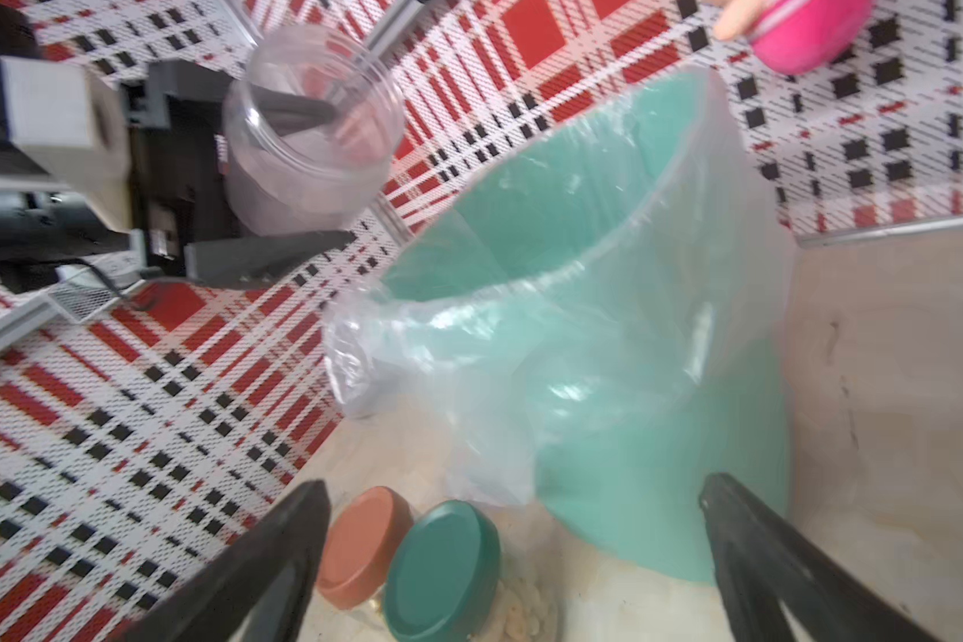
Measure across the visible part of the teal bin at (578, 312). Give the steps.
Actual span ≈ 28.5 cm
Opposite edges: (476, 182), (747, 486)
Span in pixels = √((747 - 476)² + (486 - 182)²) = 407 px
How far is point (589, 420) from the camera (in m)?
0.164
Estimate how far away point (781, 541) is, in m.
0.072
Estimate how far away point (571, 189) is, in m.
0.340
